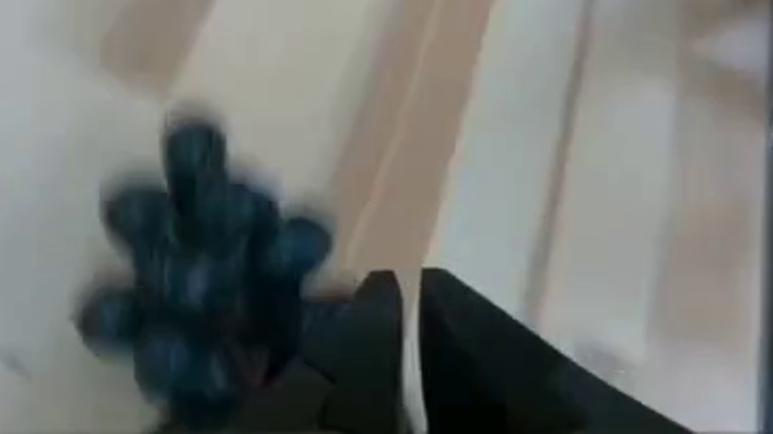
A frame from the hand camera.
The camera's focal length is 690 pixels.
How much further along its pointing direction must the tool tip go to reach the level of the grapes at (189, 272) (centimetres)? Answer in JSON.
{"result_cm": 3.3}
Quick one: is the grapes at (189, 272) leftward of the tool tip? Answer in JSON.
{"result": true}
